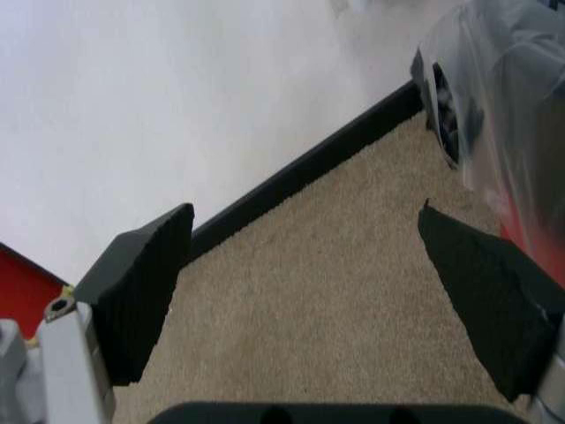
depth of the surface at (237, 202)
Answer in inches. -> Its depth is about 21.1 in.
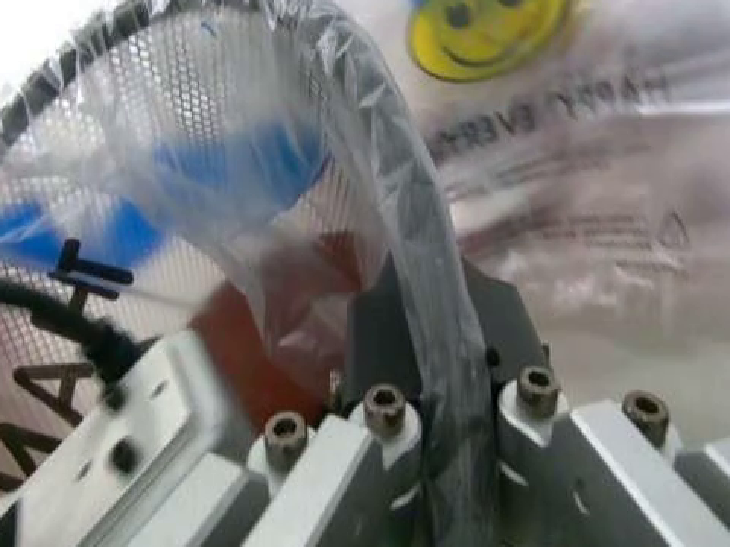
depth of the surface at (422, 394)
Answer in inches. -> Its depth is about 3.9 in.
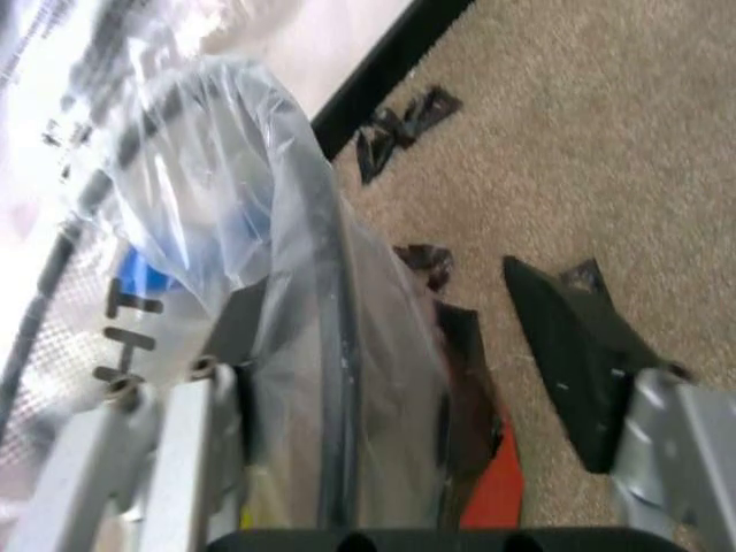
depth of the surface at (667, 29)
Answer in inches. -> Its depth is about 11.9 in.
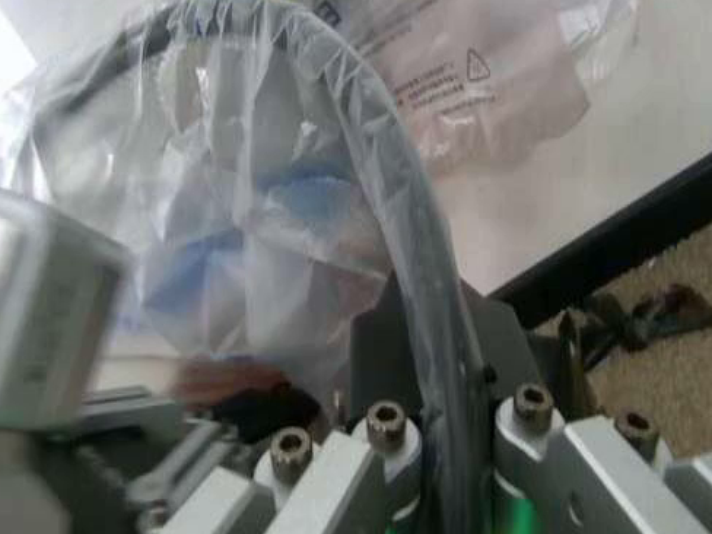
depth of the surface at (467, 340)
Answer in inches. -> Its depth is about 3.8 in.
